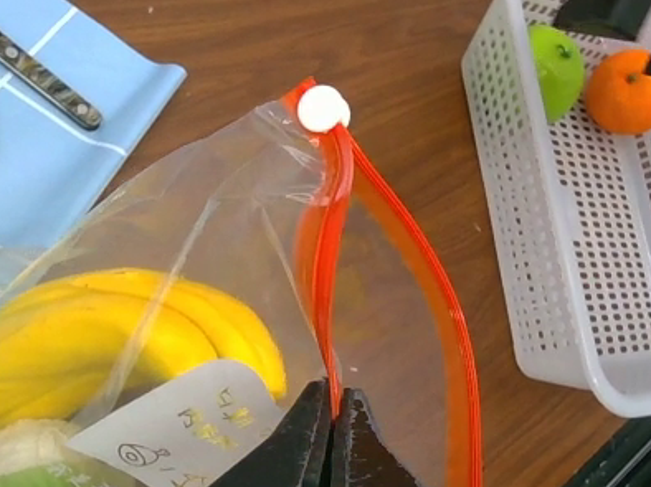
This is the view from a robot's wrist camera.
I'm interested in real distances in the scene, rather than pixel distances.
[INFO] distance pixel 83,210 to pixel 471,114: 31.6 centimeters
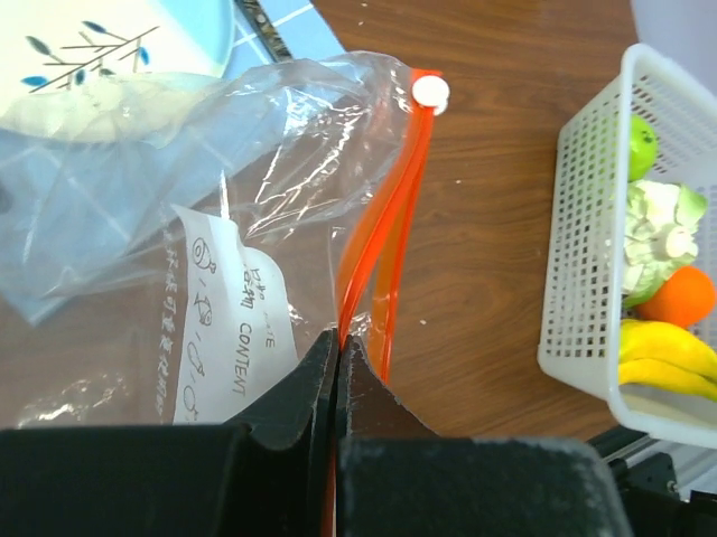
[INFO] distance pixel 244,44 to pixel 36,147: 16.0 centimeters
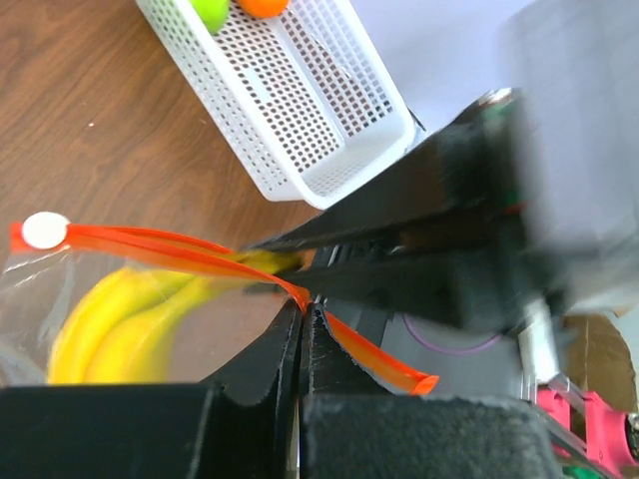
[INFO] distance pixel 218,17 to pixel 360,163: 23.2 centimeters
